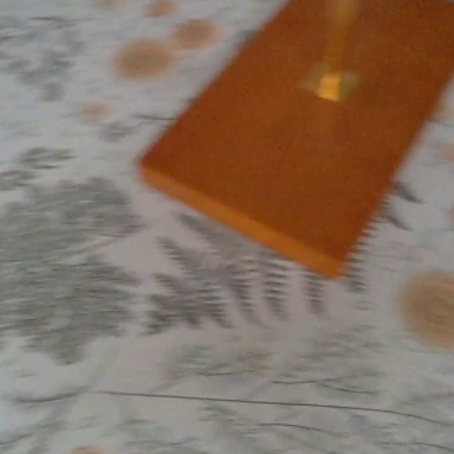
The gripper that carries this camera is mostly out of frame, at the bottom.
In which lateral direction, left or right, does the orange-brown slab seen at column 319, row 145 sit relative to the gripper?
right
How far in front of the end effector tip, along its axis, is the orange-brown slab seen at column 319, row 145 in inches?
8.3
